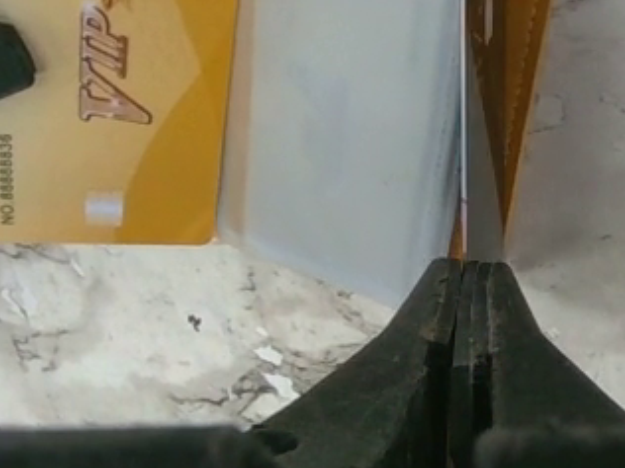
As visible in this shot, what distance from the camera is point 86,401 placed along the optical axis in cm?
31.3

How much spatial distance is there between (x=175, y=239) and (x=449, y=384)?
0.15 meters

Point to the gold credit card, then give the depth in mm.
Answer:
(101, 68), 205 mm

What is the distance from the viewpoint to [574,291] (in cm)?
20.2

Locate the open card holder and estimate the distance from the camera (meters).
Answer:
(357,117), 0.198 meters

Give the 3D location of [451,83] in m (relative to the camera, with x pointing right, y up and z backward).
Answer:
(0.030, 0.032, -0.180)

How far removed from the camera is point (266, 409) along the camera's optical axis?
0.27m

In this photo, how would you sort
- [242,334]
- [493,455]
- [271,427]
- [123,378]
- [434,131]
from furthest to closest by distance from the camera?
[123,378], [242,334], [434,131], [271,427], [493,455]

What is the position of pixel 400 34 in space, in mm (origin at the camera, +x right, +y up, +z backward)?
(19, 43, -184)

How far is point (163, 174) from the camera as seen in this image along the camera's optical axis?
0.22 m

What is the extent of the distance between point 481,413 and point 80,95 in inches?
5.91

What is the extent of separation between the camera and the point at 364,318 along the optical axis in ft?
0.78

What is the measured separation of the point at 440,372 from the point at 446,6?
0.10 meters

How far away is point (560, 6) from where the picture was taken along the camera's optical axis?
17.2 cm

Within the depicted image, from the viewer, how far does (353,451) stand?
74 mm

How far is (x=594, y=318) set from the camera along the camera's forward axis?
202 millimetres

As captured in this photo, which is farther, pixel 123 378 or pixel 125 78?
pixel 123 378

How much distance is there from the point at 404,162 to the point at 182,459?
0.16 metres
